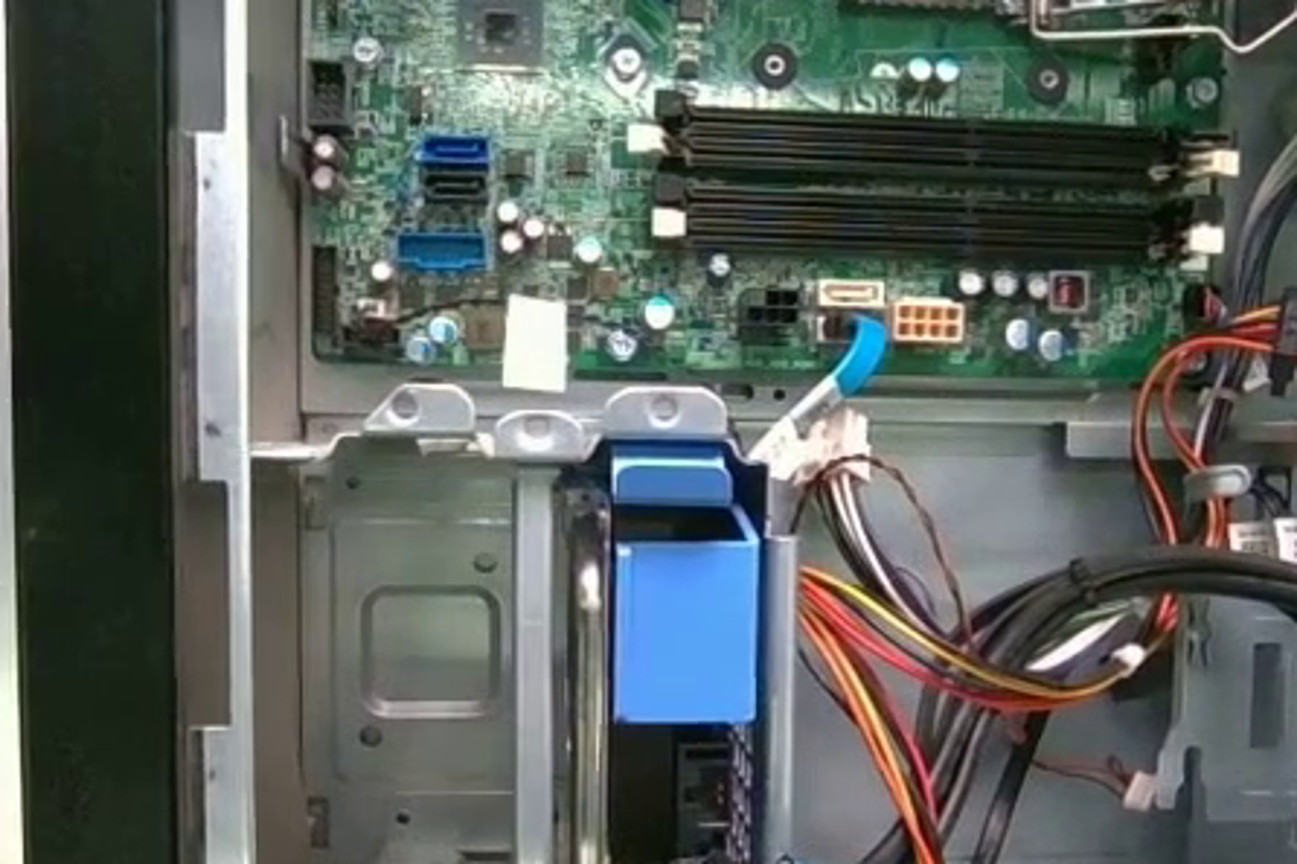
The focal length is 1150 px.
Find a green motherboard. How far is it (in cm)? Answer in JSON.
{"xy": [655, 56], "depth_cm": 29.6}
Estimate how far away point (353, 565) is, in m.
0.311
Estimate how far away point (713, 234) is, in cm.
29.4
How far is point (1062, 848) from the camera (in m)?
0.336
